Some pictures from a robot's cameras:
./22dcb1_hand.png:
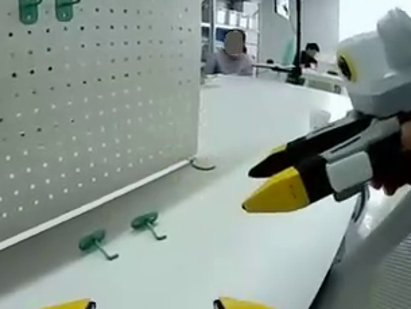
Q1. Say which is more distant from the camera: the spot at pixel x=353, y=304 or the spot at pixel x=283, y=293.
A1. The spot at pixel x=283, y=293

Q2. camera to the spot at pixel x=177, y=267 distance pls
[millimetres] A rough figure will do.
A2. 332 mm

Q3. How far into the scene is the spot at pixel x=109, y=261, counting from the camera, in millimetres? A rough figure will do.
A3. 328 mm

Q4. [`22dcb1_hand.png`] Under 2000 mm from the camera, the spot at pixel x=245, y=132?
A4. Yep

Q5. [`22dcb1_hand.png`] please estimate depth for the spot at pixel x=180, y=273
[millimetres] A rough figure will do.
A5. 324 mm

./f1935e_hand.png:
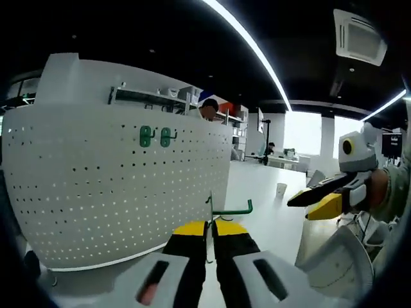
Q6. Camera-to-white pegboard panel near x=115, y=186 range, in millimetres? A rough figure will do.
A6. 220 mm

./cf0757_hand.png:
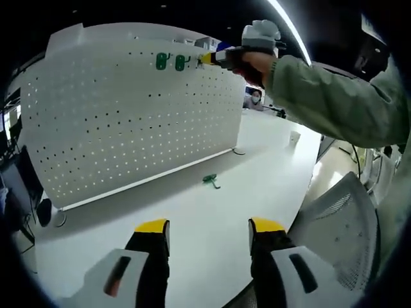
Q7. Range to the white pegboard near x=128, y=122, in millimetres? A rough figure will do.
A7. 261 mm

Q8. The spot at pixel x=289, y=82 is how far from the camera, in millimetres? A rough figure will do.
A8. 159 mm

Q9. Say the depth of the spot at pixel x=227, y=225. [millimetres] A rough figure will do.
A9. 261 mm

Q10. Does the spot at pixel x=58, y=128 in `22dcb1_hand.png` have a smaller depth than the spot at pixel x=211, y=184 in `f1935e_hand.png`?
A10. Yep

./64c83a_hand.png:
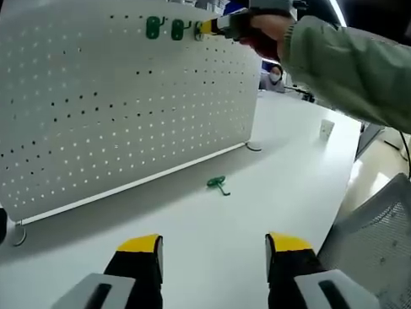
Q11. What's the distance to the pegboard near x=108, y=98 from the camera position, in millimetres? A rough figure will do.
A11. 258 mm

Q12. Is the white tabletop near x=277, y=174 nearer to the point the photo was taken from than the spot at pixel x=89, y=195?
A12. Nope

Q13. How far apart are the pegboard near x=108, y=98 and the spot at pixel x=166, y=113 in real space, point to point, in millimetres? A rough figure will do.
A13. 123 mm

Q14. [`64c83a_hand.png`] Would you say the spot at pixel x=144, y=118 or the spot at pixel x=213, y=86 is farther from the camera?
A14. The spot at pixel x=213, y=86

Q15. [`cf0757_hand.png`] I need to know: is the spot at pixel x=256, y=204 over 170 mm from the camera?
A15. Yep

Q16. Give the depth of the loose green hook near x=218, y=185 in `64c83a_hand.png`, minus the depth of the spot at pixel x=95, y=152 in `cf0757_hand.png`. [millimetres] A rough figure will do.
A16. 157 mm

